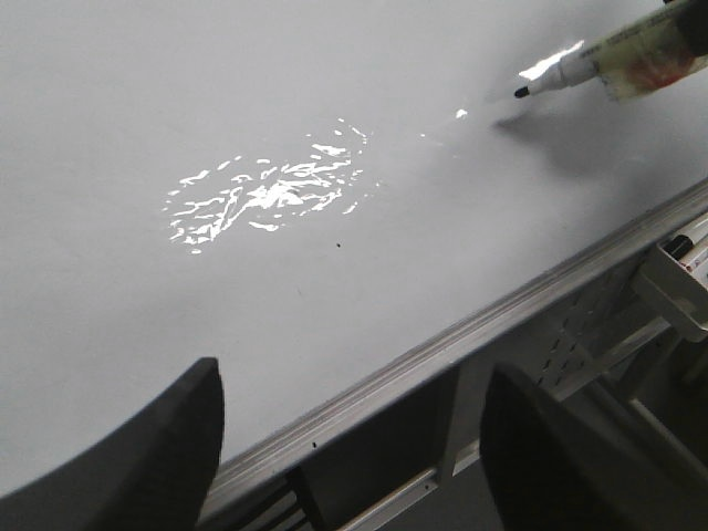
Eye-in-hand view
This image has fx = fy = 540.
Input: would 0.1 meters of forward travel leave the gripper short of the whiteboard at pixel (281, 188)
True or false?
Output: True
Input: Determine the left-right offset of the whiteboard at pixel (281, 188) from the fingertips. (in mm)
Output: Left: 32 millimeters
